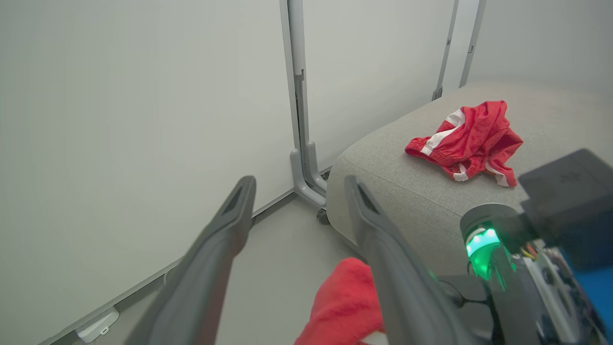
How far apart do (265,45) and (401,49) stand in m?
0.71

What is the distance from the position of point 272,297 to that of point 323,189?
0.42m

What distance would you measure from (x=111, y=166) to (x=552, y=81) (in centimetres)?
167.4

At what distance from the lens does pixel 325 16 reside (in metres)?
0.71

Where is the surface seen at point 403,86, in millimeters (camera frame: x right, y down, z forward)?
(489, -397, 1171)

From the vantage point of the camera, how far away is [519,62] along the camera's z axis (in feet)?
3.57

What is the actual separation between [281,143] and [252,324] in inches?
20.47

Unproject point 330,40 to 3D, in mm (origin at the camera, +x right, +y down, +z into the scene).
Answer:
(77, -406, 755)

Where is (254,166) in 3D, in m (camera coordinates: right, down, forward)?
(-0.166, 0.007, 0.743)

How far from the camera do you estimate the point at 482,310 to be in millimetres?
108

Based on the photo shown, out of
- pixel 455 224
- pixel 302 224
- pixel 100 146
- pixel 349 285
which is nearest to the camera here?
pixel 349 285

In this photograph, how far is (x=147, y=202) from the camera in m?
0.56

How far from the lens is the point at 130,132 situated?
19.24 inches

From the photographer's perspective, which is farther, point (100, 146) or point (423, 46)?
point (423, 46)

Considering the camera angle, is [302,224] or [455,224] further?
[302,224]

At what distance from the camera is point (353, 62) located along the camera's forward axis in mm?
866

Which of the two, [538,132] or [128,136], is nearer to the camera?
[128,136]

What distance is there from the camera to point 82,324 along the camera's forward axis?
21.85 inches

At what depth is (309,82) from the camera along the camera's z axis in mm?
766

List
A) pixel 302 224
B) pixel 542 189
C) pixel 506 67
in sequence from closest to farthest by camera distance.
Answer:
pixel 542 189, pixel 302 224, pixel 506 67

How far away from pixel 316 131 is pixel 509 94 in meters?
0.69

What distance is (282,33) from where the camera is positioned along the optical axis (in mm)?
641

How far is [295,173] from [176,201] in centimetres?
41.1
